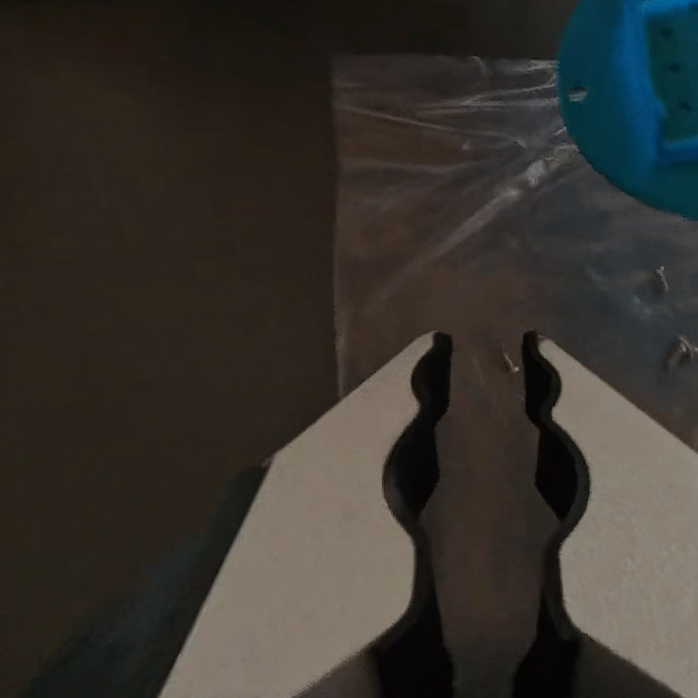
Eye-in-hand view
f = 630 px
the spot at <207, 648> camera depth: 7.1 cm
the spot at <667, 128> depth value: 13.0 cm
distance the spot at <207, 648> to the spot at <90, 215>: 18.0 cm
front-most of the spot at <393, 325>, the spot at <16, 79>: the spot at <393, 325>
